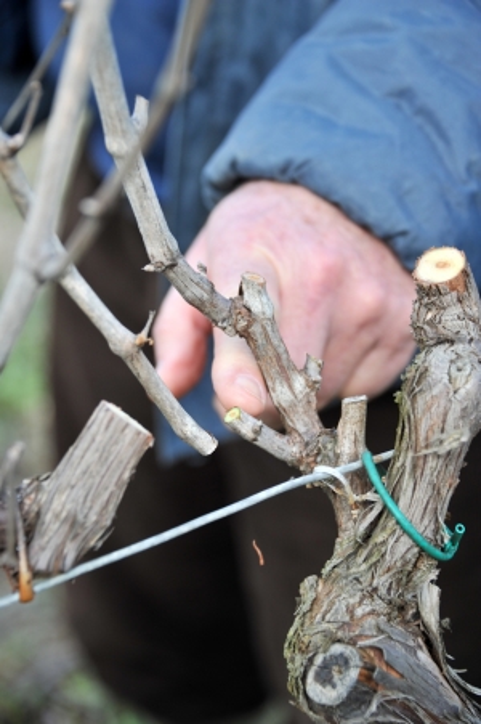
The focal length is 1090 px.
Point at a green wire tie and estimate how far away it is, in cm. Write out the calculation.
Location: (406, 522)
Edge pixels: (363, 463), (452, 556)
Size in pixels = sqrt((452 - 363)^2 + (556 - 463)^2) = 129 px
Physical size: about 4.7 cm
Depth = focal length * physical size / size in pixels = 1090 * 4.7 / 129 = 39.7 cm
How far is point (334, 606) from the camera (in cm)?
39.4
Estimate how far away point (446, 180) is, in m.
0.490
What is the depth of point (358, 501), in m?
0.402
